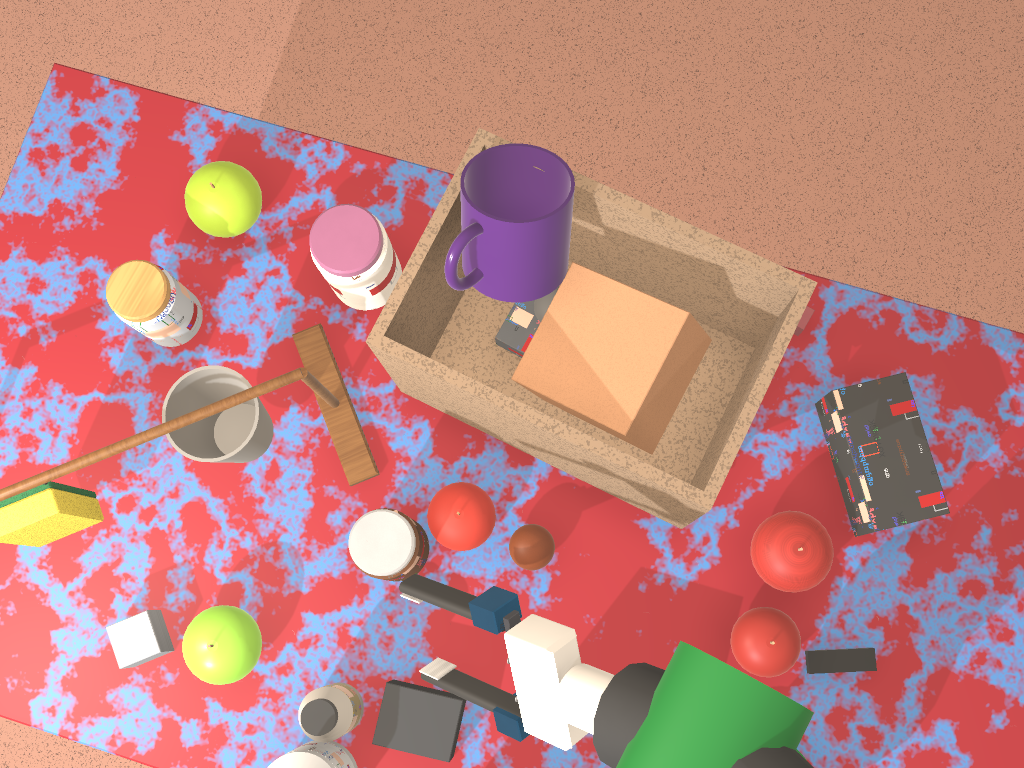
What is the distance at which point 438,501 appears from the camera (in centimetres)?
109.1

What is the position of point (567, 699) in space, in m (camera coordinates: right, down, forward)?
(0.039, 0.223, 0.842)

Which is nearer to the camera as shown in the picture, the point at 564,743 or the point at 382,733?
the point at 564,743

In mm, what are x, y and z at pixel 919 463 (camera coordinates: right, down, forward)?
(361, 71, 1059)

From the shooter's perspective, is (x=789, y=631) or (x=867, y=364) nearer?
(x=789, y=631)

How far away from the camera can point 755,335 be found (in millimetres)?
1116

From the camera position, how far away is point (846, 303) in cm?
116.3

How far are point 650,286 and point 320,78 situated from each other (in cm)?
101.8

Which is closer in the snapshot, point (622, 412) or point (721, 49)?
point (622, 412)

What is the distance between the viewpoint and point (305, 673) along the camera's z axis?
1.116 metres

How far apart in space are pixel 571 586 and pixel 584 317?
284mm

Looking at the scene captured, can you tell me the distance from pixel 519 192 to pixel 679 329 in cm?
17.9

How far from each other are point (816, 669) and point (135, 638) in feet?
2.039

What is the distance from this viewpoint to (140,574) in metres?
1.139

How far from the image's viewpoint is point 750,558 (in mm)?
1121

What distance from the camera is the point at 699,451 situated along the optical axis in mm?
1138

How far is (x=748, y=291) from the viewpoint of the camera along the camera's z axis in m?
1.007
